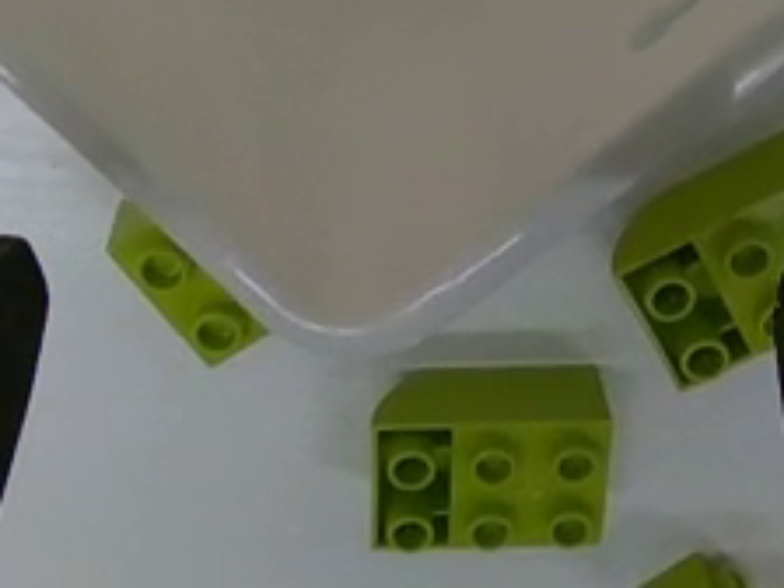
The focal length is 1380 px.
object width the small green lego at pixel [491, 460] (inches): 2
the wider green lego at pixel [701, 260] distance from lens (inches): 10
